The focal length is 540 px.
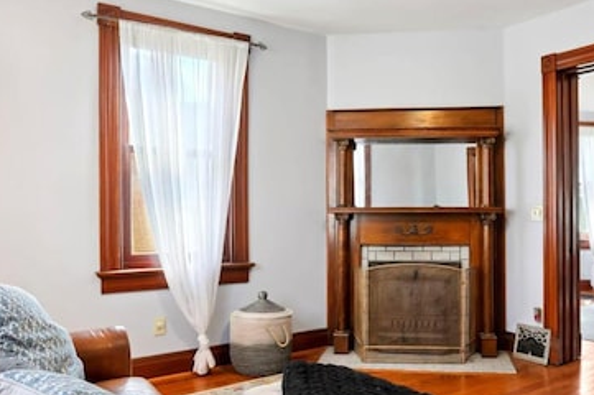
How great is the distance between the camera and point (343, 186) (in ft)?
14.1

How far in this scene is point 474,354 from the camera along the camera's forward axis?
3972 mm

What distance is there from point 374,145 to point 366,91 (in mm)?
446

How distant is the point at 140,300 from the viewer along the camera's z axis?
3707 millimetres

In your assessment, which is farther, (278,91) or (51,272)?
(278,91)

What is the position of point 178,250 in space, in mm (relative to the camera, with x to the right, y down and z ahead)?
(-756, 356, 3681)

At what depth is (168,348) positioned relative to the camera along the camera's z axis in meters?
3.79

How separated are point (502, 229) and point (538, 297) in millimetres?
600

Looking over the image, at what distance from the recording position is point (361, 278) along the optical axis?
409 cm

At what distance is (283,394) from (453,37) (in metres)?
3.28

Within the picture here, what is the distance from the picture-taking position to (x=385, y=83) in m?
4.32

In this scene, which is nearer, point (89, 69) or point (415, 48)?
point (89, 69)

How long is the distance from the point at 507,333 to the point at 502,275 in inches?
18.1

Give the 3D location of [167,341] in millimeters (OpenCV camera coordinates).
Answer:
(-859, 981, 3789)

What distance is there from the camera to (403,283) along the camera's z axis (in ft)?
13.2

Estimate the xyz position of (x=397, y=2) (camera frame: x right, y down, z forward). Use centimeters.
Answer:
(70, -135, 370)

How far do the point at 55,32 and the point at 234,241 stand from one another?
5.64ft

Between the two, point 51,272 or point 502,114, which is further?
point 502,114

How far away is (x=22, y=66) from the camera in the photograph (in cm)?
342

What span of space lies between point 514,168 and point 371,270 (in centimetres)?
139

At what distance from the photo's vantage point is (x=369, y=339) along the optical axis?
402 centimetres
